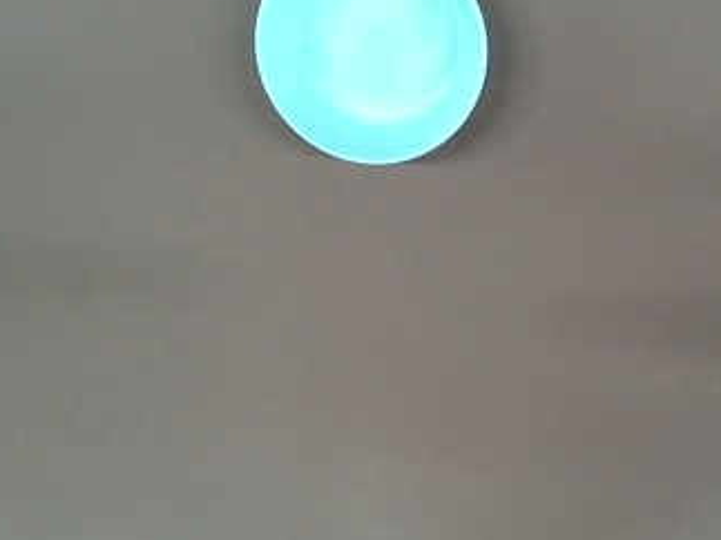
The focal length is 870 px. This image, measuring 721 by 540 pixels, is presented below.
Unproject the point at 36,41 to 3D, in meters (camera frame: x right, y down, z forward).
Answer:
(-0.179, -0.129, 0.523)

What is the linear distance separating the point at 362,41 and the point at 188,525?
36.2 cm

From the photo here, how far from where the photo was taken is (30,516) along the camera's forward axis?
2.132 ft

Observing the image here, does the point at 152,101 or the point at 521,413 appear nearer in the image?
the point at 152,101

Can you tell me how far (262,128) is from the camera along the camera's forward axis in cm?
52.1

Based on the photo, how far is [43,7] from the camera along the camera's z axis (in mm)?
515

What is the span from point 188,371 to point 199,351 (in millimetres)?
17

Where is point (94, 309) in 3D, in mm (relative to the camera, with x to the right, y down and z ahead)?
(-166, 25, 580)

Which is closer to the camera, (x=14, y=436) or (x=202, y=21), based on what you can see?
(x=202, y=21)

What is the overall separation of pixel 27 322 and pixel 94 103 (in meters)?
0.155

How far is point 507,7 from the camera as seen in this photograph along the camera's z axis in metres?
0.475

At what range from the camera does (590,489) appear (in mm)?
577

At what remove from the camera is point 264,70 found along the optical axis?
471 mm

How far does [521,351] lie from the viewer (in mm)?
547

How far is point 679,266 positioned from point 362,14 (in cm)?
24.0

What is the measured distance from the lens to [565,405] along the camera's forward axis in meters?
0.556

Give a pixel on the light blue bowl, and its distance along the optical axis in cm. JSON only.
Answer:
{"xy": [373, 47], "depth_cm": 49.3}

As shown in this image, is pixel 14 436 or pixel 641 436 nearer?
pixel 641 436
